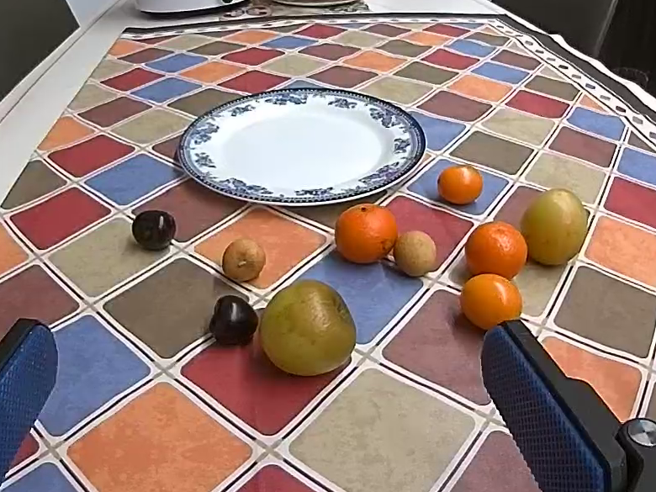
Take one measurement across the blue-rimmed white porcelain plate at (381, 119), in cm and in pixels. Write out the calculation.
Real size ≈ 21.7 cm
Opposite edges: (180, 138), (423, 154)
Size in the image = sqrt((423 - 180)^2 + (154 - 138)^2) = 244 px
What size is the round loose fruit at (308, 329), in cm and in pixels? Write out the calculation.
Real size ≈ 4.7 cm
Opposite edges: (262, 349), (350, 311)
Size in the image = sqrt((350 - 262)^2 + (349 - 311)^2) = 96 px
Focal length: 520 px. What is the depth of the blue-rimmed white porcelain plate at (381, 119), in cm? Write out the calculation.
Depth = focal length * real size / size in the image = 520 * 21.7 / 244 = 46.2 cm
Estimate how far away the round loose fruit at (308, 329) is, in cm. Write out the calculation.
Depth = focal length * real size / size in the image = 520 * 4.7 / 96 = 25.5 cm
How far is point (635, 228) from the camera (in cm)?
33.4
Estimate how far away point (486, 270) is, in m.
0.29
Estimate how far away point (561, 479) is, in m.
0.07
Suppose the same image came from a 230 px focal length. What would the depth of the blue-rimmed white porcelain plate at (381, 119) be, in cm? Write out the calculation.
Depth = focal length * real size / size in the image = 230 * 21.7 / 244 = 20.5 cm
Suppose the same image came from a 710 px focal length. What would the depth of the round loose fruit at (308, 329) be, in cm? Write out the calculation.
Depth = focal length * real size / size in the image = 710 * 4.7 / 96 = 34.8 cm
